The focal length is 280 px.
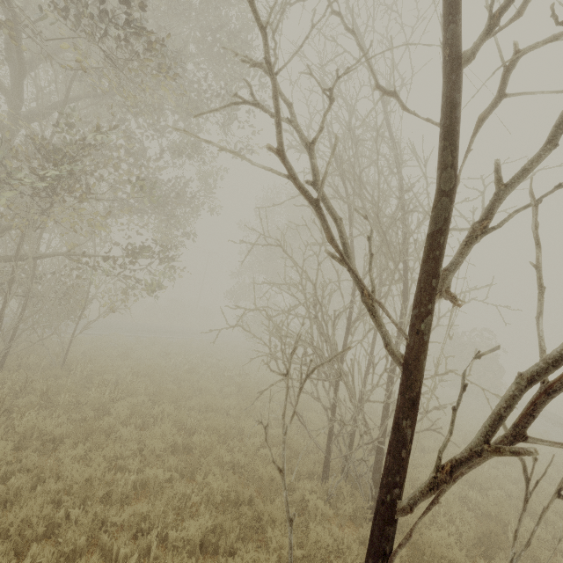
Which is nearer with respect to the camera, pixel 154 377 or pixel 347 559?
pixel 347 559

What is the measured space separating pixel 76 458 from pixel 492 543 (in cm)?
762

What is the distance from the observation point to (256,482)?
575cm

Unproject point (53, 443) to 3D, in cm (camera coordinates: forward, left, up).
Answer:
(586, 475, -338)

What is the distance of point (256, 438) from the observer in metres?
7.17

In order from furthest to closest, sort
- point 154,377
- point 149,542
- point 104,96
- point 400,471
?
point 154,377 → point 104,96 → point 149,542 → point 400,471

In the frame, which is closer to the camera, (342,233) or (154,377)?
(342,233)

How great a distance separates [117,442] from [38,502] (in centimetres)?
255

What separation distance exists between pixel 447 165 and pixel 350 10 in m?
9.30

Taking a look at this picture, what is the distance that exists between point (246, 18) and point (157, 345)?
15925mm

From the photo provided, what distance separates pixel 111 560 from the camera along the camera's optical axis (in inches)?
146

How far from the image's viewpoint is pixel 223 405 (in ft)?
29.6

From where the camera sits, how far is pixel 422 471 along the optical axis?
7.76 metres

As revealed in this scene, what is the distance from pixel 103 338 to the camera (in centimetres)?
1578

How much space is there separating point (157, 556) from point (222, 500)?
53.3 inches

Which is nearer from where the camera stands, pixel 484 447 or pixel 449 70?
pixel 484 447

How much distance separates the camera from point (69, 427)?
598cm

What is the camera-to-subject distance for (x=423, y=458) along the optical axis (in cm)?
833

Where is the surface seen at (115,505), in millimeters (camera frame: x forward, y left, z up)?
(4371, 2575, -3476)

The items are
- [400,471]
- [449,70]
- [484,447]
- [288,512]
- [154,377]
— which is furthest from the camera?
[154,377]

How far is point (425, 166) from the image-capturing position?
17.1ft

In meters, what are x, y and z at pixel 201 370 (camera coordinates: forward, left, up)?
(13.20, 3.73, -4.19)

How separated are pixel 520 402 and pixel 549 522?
2532 centimetres
